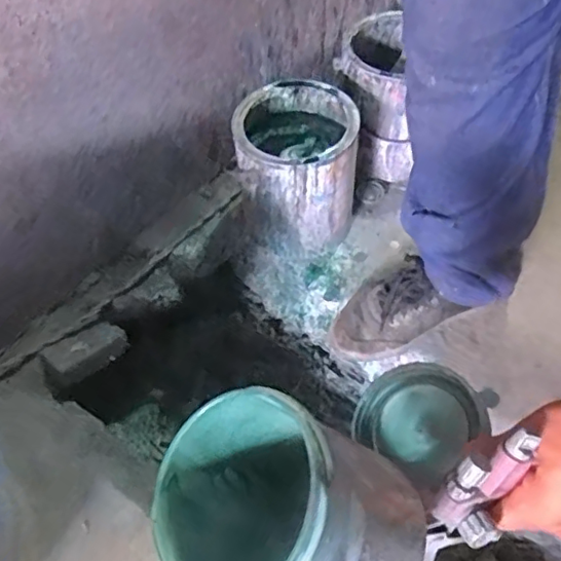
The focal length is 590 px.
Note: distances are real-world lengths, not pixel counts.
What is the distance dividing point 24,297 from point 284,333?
0.456 m

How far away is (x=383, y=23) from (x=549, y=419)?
2.464 ft

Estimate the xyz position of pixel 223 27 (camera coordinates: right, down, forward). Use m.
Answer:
(-0.079, -0.351, 0.820)

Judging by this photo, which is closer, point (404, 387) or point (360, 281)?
point (404, 387)

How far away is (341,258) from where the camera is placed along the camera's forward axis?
89.8cm

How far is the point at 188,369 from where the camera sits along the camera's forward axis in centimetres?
107.3

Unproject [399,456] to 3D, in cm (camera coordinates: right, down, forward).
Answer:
(9.2, 13.7, 46.3)

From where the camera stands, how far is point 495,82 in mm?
536

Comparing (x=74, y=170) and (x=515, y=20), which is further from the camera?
(x=74, y=170)

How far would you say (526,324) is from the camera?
846 mm

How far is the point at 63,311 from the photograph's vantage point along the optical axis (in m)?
0.848

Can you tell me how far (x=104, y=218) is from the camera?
0.826 meters

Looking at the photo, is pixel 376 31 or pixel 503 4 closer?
pixel 503 4

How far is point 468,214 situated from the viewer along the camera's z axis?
661mm

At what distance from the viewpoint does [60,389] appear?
830 mm

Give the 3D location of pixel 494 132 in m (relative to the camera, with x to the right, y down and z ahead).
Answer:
(0.207, -0.143, 0.577)

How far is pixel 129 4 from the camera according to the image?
2.201 ft

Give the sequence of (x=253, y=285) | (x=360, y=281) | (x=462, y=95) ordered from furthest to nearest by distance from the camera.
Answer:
1. (x=253, y=285)
2. (x=360, y=281)
3. (x=462, y=95)

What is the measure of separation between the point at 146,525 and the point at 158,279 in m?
0.361

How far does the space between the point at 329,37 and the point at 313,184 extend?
0.410 metres

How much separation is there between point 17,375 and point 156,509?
629mm

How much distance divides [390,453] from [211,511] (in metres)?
0.202

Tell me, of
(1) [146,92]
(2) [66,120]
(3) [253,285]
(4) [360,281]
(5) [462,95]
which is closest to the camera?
(5) [462,95]
